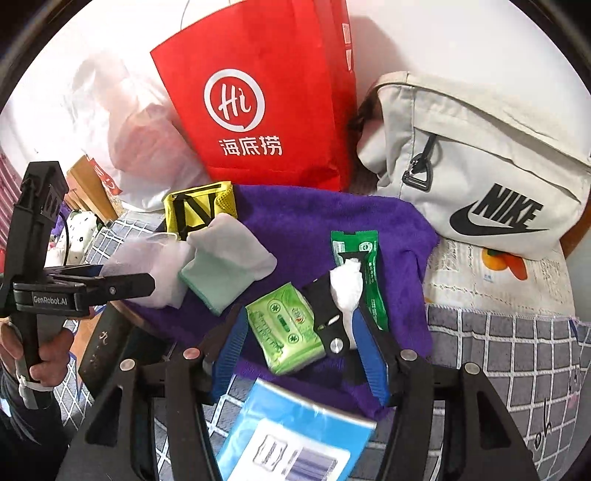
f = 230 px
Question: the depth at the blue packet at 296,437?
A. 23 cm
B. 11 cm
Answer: B

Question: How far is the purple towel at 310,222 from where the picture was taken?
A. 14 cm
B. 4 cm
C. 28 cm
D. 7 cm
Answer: C

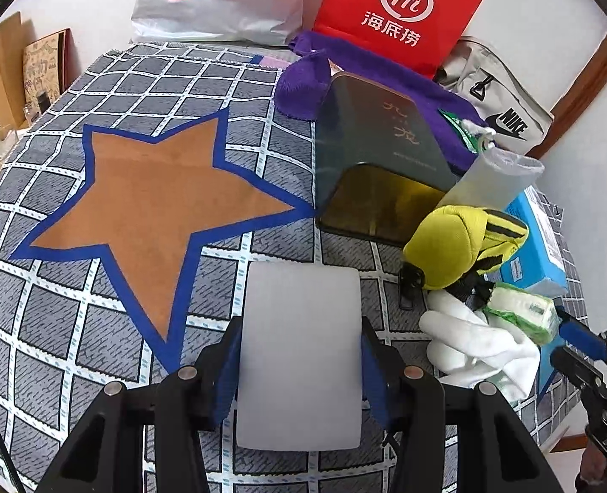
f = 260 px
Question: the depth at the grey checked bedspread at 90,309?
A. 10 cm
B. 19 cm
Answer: A

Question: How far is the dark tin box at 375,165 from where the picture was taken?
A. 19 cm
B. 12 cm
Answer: B

